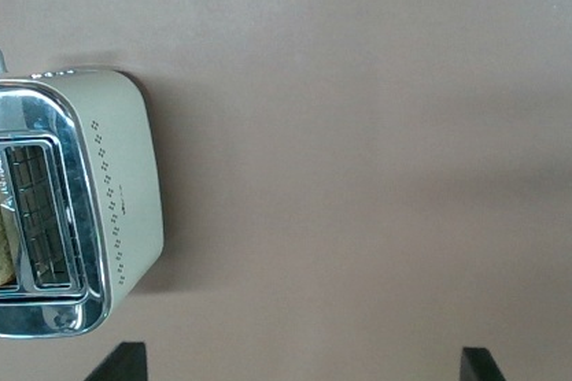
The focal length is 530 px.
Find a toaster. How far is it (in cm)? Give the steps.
Pixel: (63, 143)
Edge pixels: (23, 77), (68, 334)
Span in pixels = sqrt((68 - 23)^2 + (334 - 77)^2) = 261 px
True span: about 24.7 cm
Distance = focal length * true span / span in pixels = 530 * 24.7 / 261 = 50.2 cm
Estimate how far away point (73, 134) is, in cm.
46.5
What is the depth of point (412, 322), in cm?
70.1
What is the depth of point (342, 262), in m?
0.681
